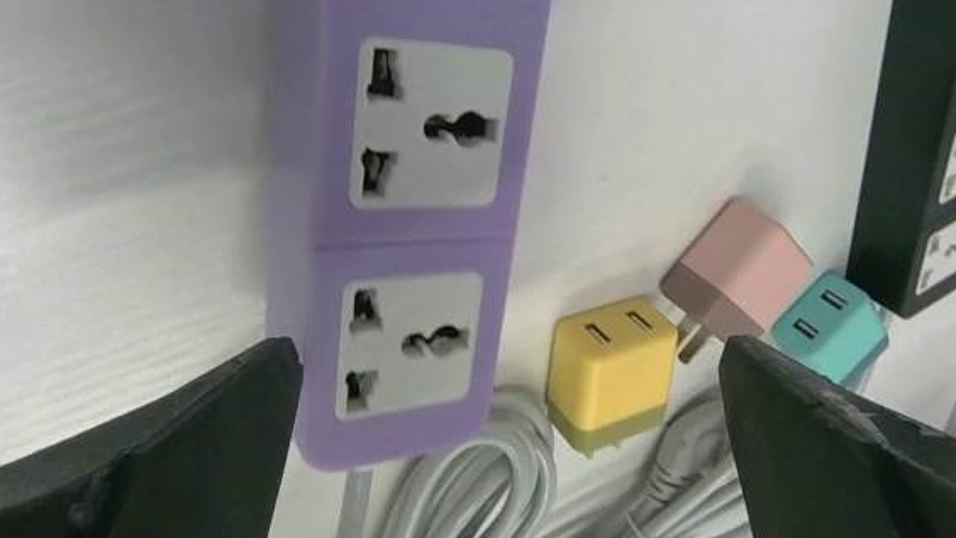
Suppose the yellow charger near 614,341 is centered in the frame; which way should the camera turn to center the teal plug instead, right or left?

right

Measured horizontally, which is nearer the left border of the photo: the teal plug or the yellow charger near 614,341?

the yellow charger

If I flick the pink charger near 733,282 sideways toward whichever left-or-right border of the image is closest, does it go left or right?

right

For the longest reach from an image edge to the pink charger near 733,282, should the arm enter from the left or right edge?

left

